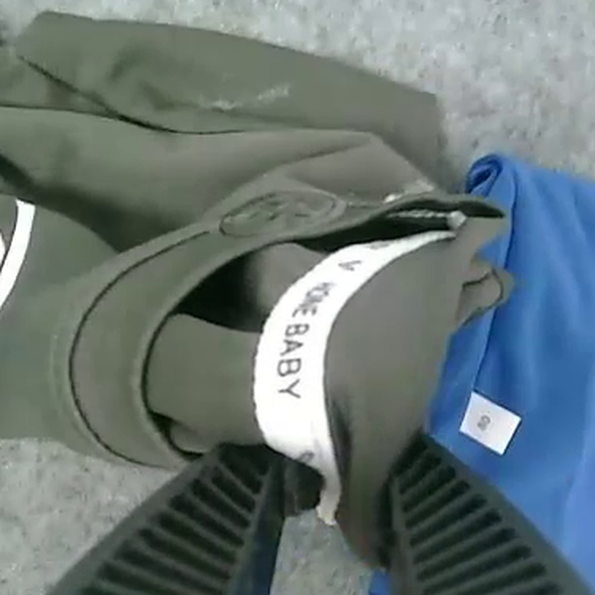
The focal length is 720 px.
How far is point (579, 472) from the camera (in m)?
0.24
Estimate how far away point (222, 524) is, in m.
0.10
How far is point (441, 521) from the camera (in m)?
0.10
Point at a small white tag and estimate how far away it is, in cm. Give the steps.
Position in the image: (489, 422)
Endpoints: (466, 412), (512, 436)
Span in the image = sqrt((512 - 466)^2 + (436 - 412)^2) = 52 px
Real span ≈ 1.7 cm
Distance from the camera = focal length * real span / span in the image = 720 * 1.7 / 52 = 23.5 cm
